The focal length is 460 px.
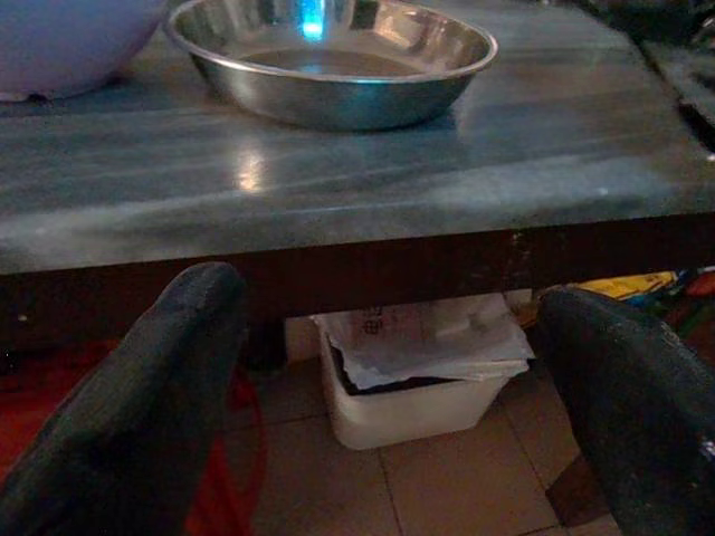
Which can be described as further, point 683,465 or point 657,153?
point 657,153

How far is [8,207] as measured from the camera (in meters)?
0.138

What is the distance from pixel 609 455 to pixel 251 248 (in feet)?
0.405

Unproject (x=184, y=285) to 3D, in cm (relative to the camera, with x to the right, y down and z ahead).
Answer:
(-3.3, 0.3, 8.4)

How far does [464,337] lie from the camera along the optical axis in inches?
27.79

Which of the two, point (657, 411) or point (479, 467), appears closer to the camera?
point (657, 411)

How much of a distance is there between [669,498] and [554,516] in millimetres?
873

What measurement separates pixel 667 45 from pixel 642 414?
1.338ft

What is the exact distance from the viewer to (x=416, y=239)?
0.177 metres

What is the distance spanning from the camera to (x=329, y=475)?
795mm

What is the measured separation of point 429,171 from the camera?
0.595 ft

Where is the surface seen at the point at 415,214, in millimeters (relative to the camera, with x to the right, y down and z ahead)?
(20, -20, 172)

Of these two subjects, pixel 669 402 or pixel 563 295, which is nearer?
pixel 669 402

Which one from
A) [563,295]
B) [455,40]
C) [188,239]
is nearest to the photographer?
[563,295]

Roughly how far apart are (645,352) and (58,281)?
16.9 centimetres

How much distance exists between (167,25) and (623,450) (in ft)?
0.756

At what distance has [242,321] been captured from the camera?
9.6cm

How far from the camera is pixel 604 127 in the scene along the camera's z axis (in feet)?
0.754

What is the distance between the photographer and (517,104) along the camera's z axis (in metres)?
0.240

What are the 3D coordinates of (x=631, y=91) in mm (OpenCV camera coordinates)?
(163, -107, 272)

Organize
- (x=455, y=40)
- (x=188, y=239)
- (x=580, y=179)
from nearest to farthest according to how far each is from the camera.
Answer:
(x=188, y=239) → (x=580, y=179) → (x=455, y=40)

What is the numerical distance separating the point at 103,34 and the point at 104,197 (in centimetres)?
8.2

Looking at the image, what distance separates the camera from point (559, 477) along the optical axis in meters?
0.769
